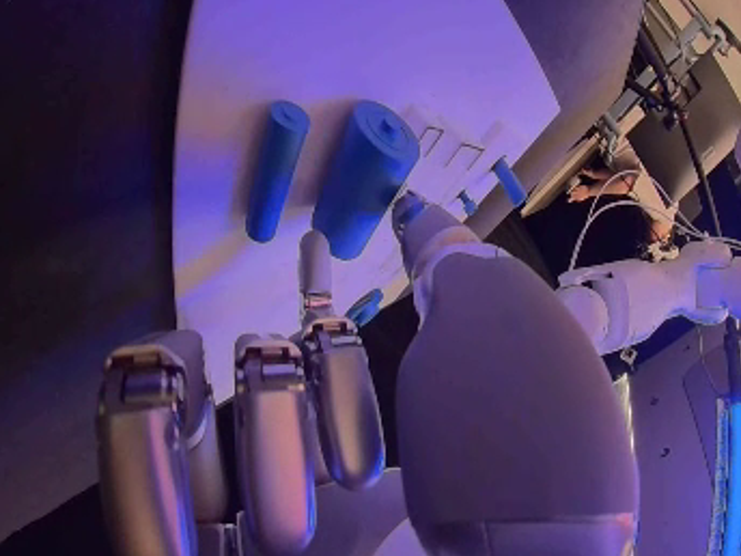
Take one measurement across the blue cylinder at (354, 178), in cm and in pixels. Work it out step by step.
Physical span ≈ 3.1 cm
Endpoints: (330, 166), (393, 198)
Apparent span = √((393 − 330)² + (198 − 166)²) = 71 px
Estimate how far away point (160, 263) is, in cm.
10.5
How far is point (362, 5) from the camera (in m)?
0.076
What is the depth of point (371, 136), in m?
0.103
